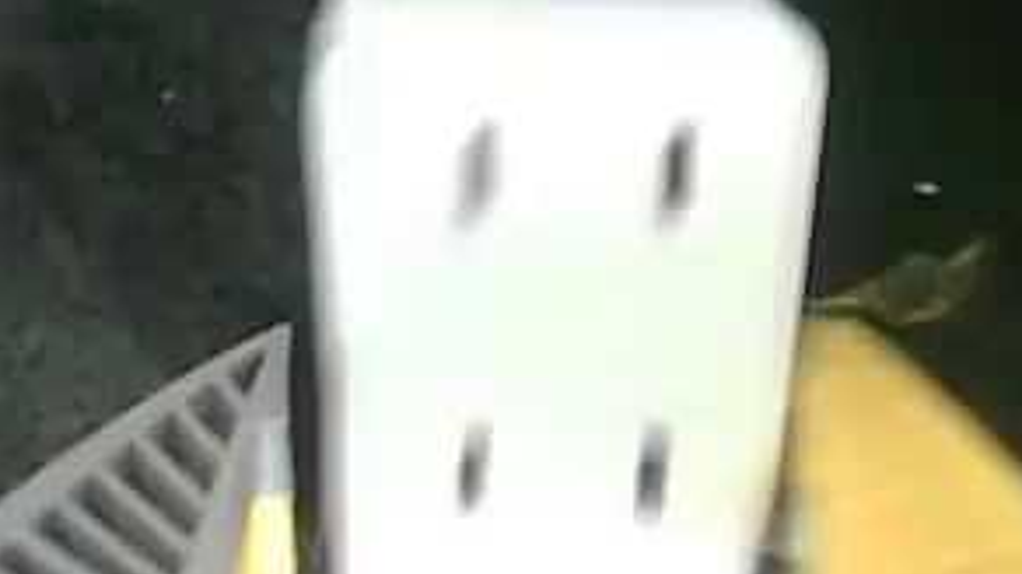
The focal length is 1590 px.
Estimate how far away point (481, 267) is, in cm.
10.2
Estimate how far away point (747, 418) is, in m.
0.10
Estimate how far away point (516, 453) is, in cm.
10.6
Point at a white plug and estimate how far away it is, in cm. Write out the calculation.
Position in the image: (558, 152)
Edge pixels: (321, 348), (790, 359)
Size in pixels = √((790 - 321)² + (359 - 348)²) = 469 px
Physical size ≈ 3.1 cm
Distance from the camera = focal length · physical size / size in pixels = 1590 · 3.1 / 469 = 10.5 cm
